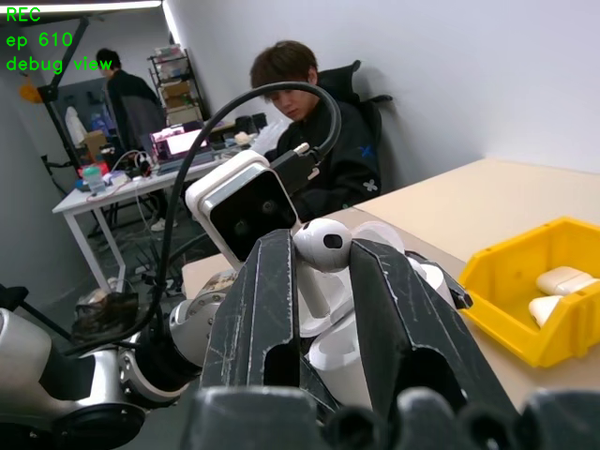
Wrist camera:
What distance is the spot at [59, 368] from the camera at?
27.3 centimetres
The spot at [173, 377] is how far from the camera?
29.3 centimetres
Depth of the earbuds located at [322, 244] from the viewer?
9.5 centimetres
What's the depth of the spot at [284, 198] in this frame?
19.8 centimetres
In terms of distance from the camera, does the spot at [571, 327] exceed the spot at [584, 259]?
no
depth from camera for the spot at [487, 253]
40.7 centimetres
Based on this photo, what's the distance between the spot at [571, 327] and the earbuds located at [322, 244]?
33.6 centimetres
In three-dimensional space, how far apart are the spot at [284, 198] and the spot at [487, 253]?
30.5 centimetres
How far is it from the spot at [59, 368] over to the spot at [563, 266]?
52.2 centimetres
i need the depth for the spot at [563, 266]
43.4 centimetres
